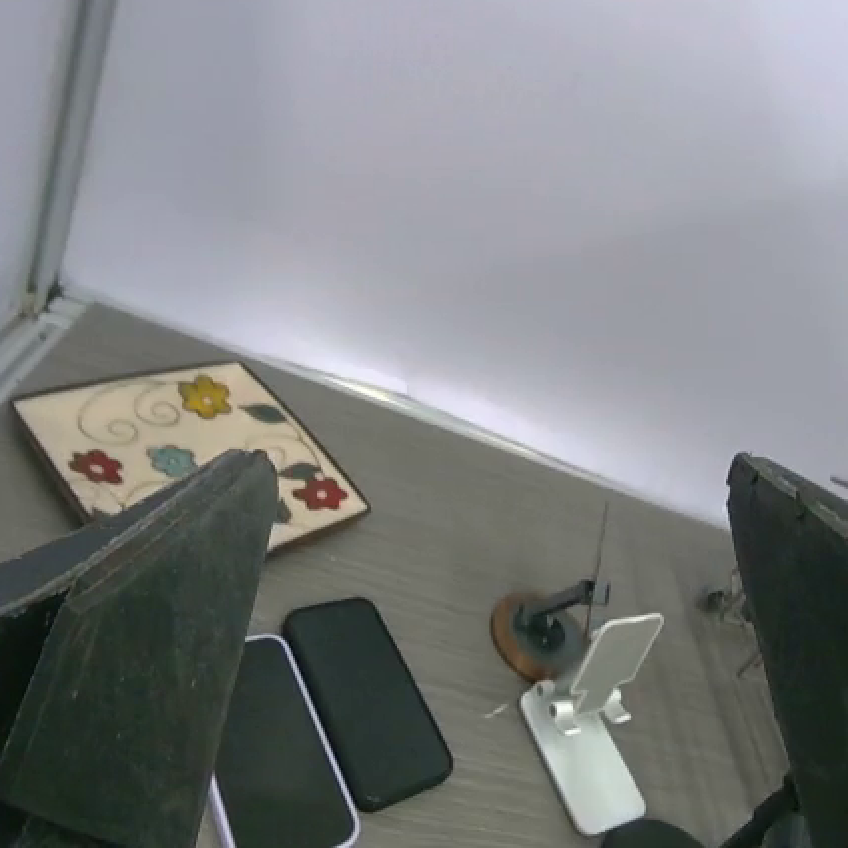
Going by the photo, to move the floral tile at column 178, row 449 to where the white phone stand at column 591, row 719 is, would you go right or left?

Right

Find the small brown-based stand at column 535, row 629 in the image. Is the dark phone at column 366, row 699 to the right or left of it?

Left

Quick one: the dark phone at column 366, row 699 narrower than 17 cm? (yes/no)

Yes

